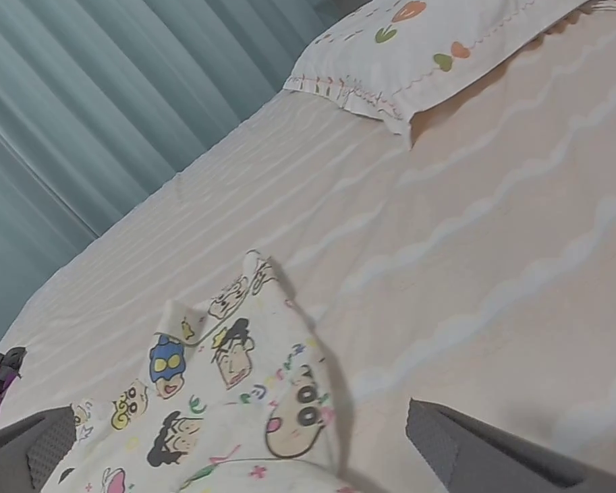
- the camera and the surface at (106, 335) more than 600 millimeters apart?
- no
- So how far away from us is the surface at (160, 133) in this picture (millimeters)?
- 1404 millimeters
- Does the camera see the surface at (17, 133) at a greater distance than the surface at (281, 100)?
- yes
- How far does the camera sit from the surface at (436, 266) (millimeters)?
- 227 millimeters
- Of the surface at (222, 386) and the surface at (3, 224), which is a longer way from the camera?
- the surface at (3, 224)
